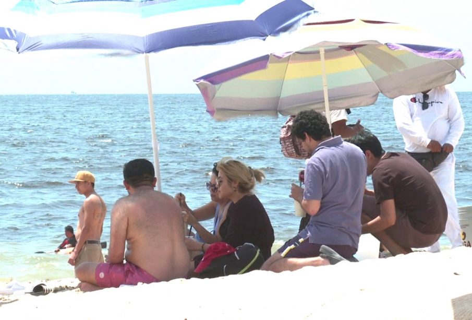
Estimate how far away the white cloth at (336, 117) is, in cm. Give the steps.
Endpoints: (322, 114), (346, 110)
True span ≈ 24.7 cm
Apparent span = √((346 − 322)² + (114 − 110)²) = 24 px
Focal length ≈ 1390 px
Distance = focal length × true span / apparent span = 1390 × 24.7 / 24 = 1430.5 cm
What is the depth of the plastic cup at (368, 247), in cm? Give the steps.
Endpoints: (366, 234), (366, 259)
True span ≈ 19.6 cm
Apparent span = 259 − 234 = 25 px
Distance = focal length × true span / apparent span = 1390 × 19.6 / 25 = 1089.8 cm
